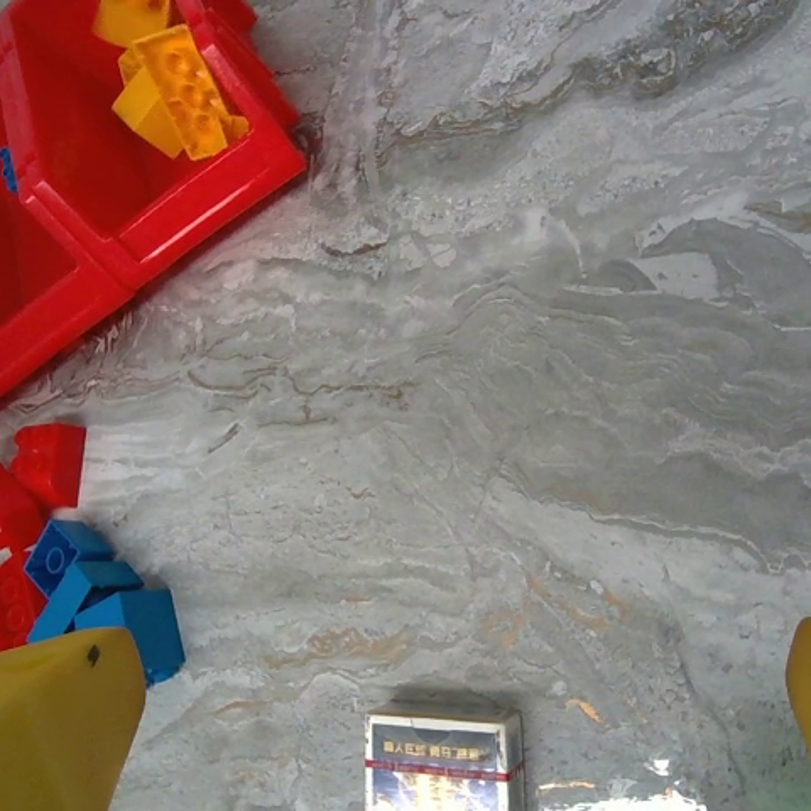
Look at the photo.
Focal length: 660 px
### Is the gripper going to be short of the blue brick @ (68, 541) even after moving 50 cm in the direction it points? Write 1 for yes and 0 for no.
0

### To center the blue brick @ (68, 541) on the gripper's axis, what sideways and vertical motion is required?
Left 0.207 m / down 0.141 m.

